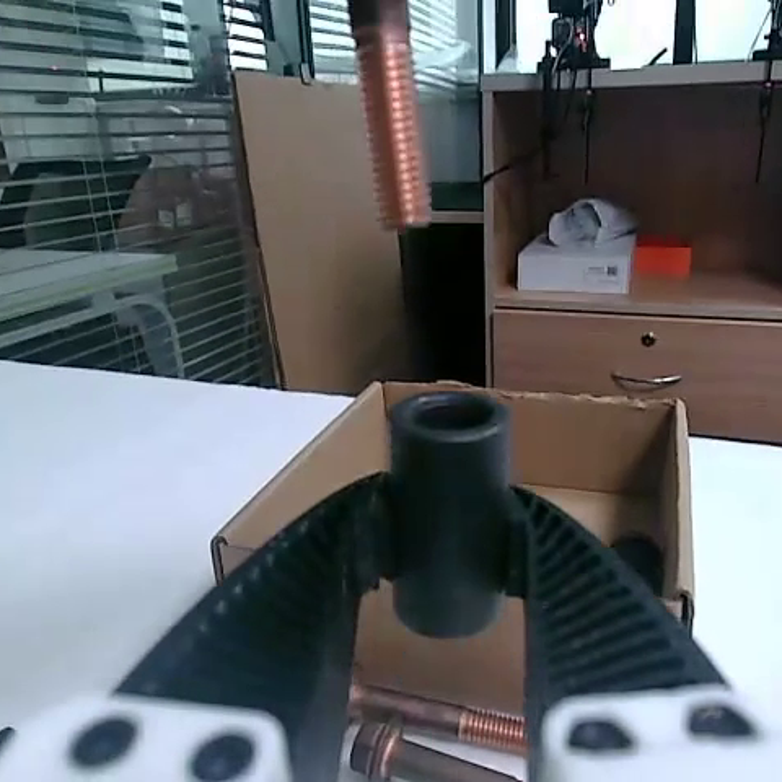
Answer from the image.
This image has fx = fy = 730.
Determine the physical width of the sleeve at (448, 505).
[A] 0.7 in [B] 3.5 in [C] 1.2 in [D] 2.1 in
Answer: A
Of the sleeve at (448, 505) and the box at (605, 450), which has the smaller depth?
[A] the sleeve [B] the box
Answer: A
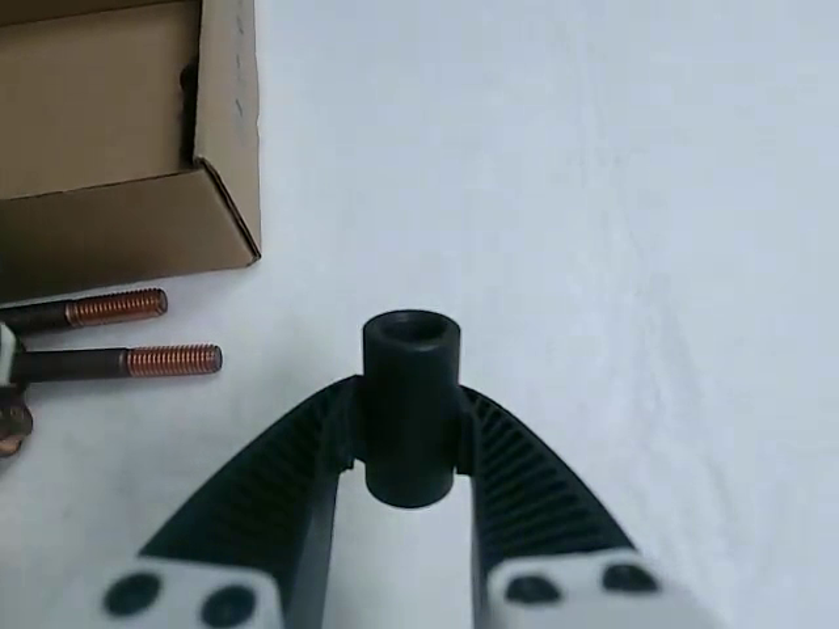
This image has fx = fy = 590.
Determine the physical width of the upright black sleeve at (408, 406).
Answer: 0.9 in
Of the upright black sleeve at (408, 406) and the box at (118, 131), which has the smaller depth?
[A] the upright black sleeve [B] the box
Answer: A
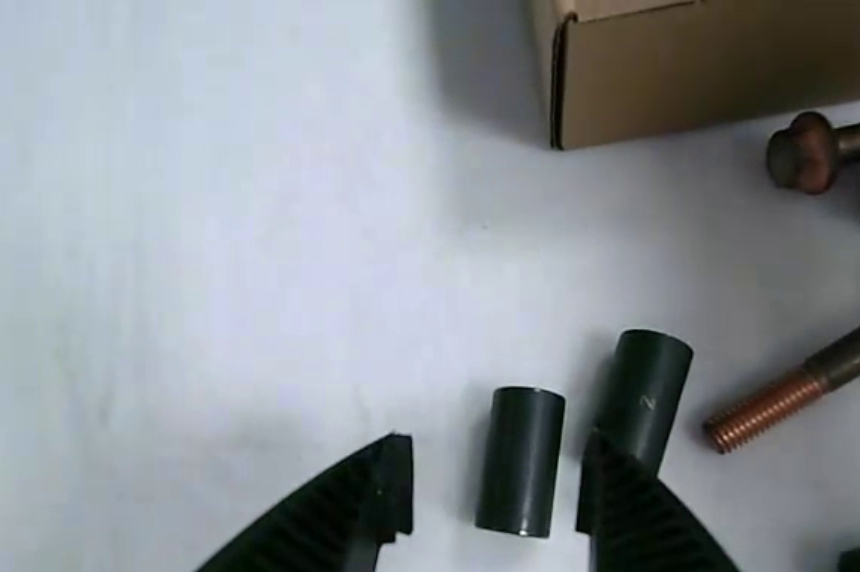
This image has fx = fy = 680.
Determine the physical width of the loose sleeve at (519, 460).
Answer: 0.7 in
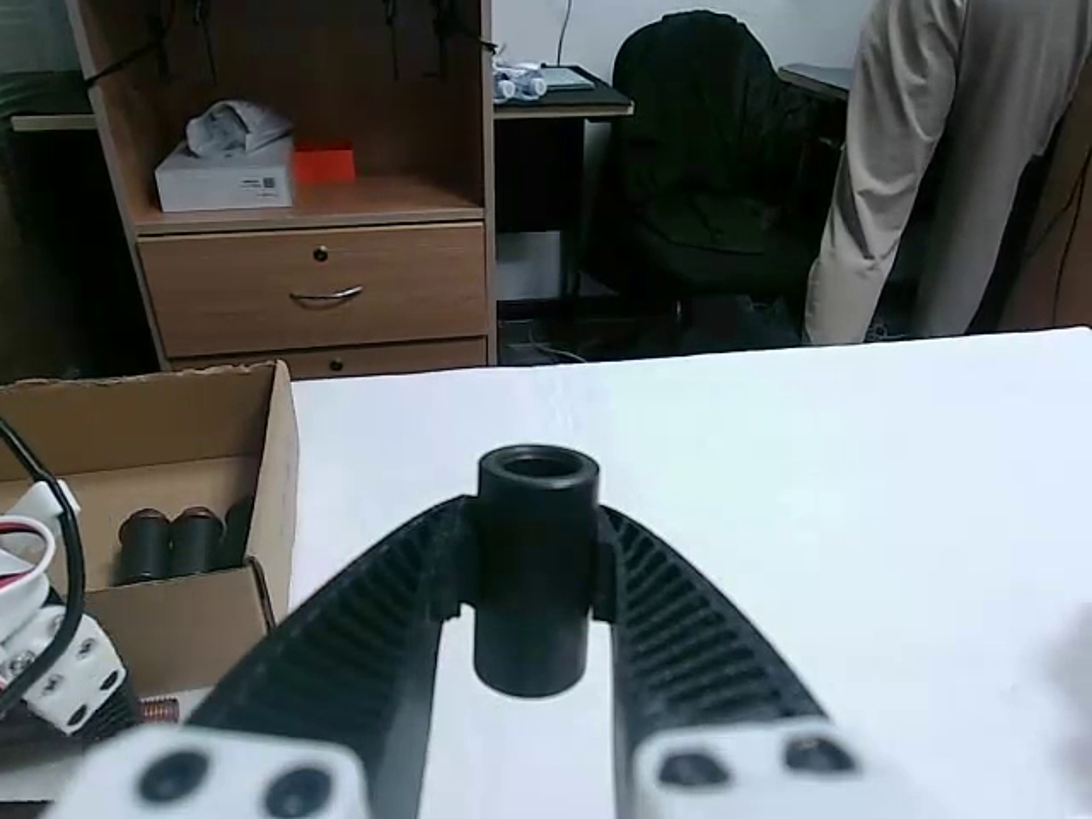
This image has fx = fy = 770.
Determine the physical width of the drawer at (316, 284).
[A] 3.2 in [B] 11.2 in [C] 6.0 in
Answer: C
